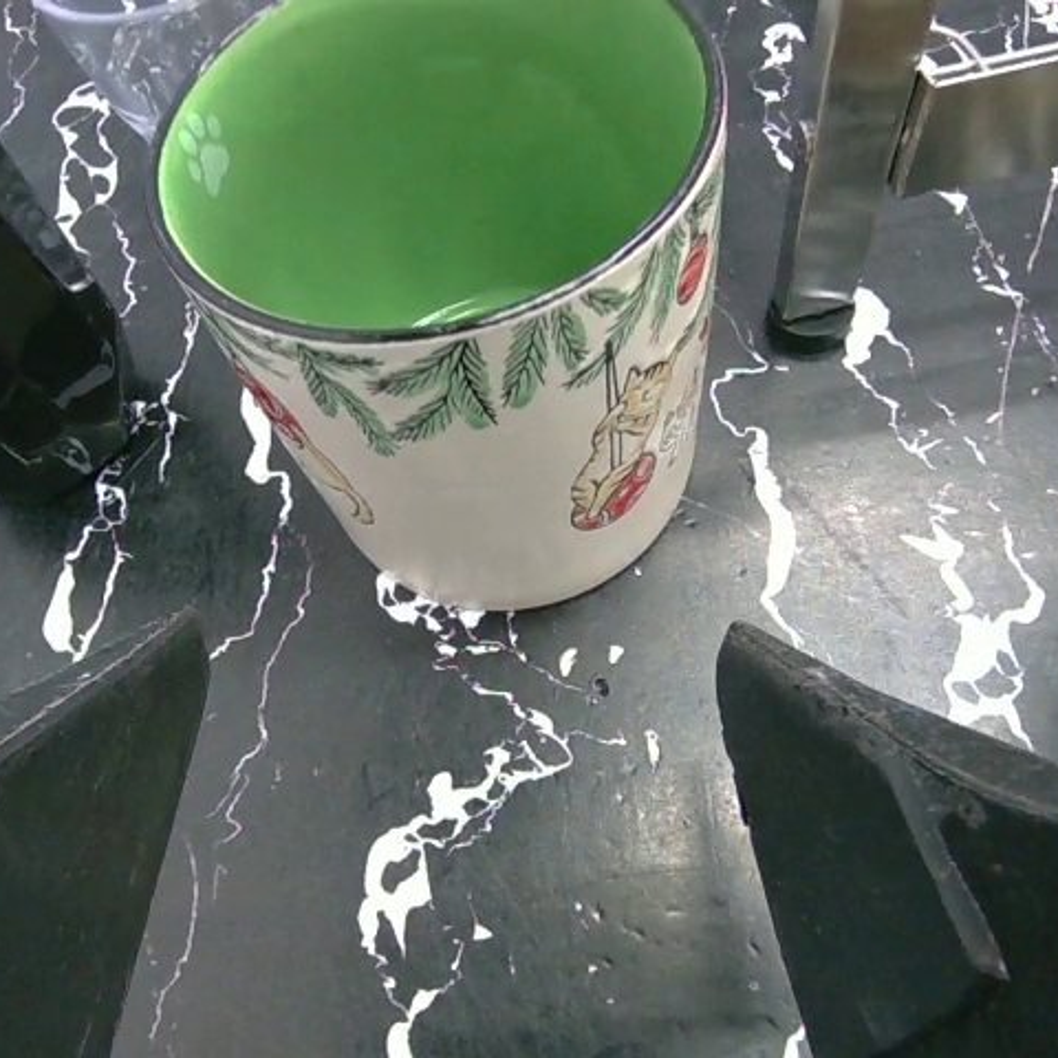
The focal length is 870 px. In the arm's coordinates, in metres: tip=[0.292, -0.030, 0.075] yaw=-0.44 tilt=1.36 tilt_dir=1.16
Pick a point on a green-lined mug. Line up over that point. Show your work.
Green-lined mug: pixel (435, 210)
Spot straight below the gripper: (505, 742)
Gap right in the picture: about -0.010 m
Gap up in the picture: about 0.124 m
Picture right, in the arm's axes = (cos(yaw), sin(yaw)) = (cos(-0.44), sin(-0.44)) = (0.905, -0.426)
Picture up, in the arm's axes = (-sin(yaw), cos(yaw)) = (0.426, 0.905)
Move = gap right * picture right + gap up * picture up = -0.010 * (0.905, -0.426) + 0.124 * (0.426, 0.905) = (0.044, 0.116) m
Goal = tip + move = (0.292, -0.030) + (0.044, 0.116) = (0.336, 0.086) m
Length of the move = sqrt(0.044^2 + 0.116^2) = 0.124 m
Lined up already (within 0.02 m)? 0.124 >= 0.02, so no
